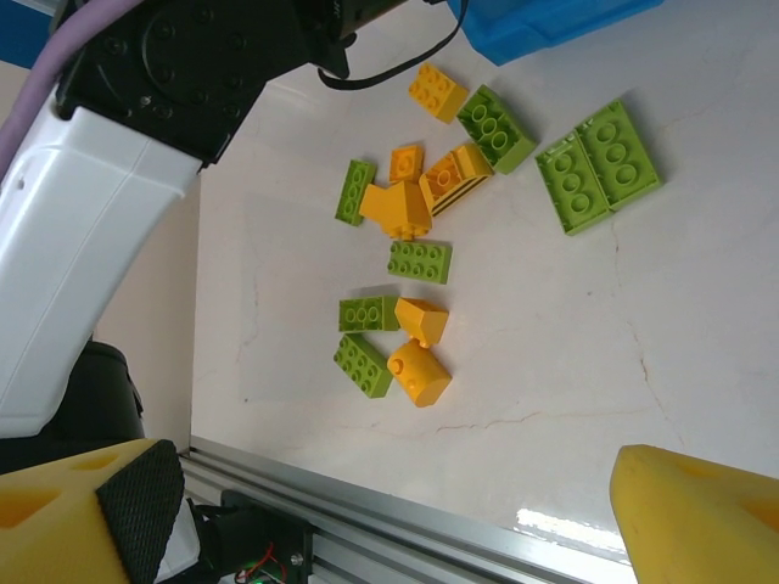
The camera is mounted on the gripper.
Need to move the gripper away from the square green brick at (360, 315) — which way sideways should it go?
right
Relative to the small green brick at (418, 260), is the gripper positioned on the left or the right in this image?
left
